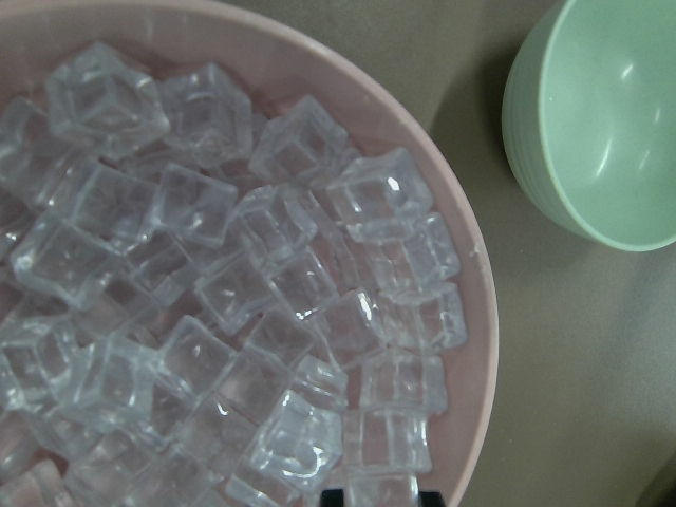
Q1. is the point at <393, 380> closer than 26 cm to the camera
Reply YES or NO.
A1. YES

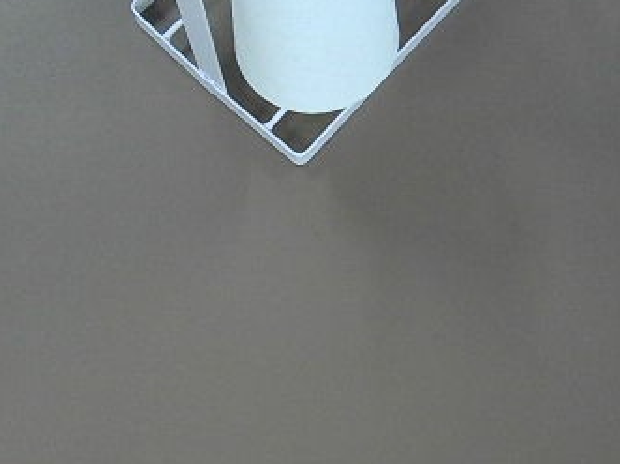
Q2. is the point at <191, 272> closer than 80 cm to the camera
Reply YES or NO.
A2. YES

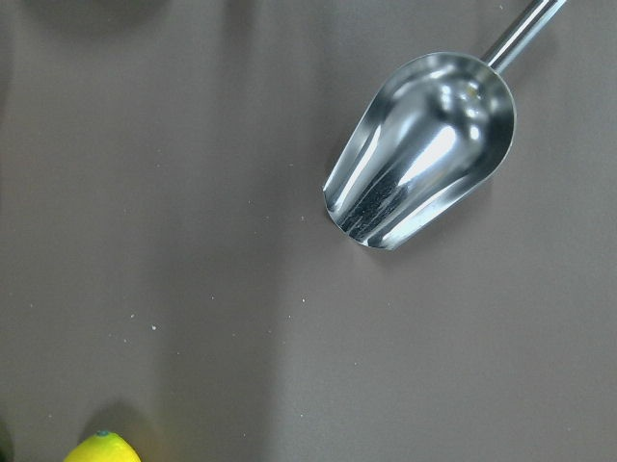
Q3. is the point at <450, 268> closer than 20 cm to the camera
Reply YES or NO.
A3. NO

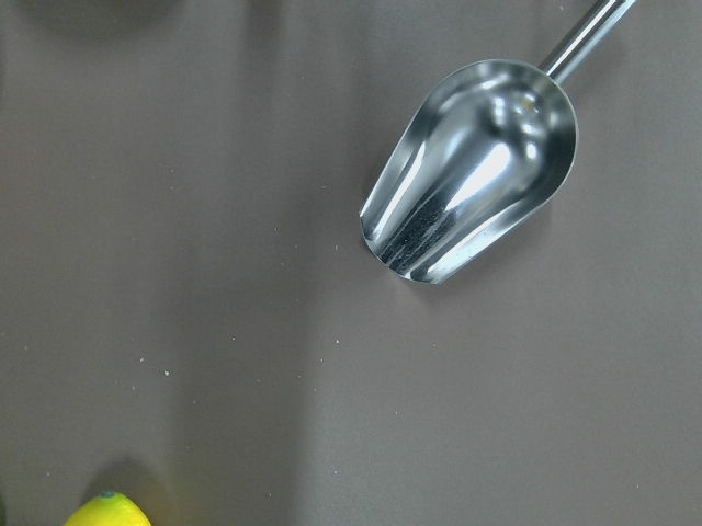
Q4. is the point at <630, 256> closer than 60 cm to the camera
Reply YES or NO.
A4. YES

